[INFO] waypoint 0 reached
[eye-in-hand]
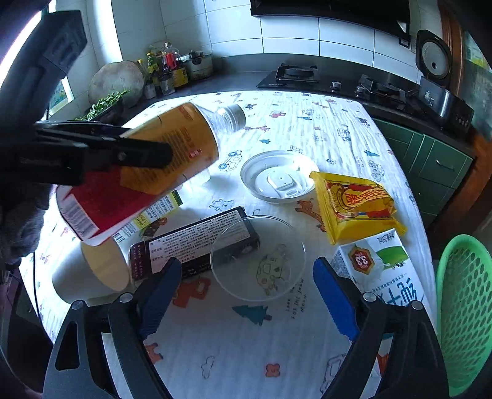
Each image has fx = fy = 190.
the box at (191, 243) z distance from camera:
167 mm
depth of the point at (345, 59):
702 mm
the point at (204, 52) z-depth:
772 mm
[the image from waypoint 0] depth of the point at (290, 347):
116 mm
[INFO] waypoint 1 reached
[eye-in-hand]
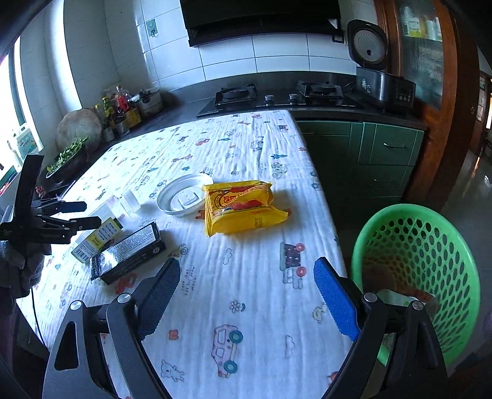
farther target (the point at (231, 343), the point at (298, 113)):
the point at (298, 113)
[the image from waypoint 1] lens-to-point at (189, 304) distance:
173 mm
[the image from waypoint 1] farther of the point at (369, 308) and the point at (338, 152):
the point at (338, 152)
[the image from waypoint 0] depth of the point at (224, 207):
216 mm
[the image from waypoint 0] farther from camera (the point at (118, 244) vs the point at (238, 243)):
the point at (118, 244)
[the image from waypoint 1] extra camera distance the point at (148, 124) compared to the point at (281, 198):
578 mm
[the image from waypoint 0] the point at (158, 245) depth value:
168 mm
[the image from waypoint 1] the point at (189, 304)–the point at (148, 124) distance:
981 mm
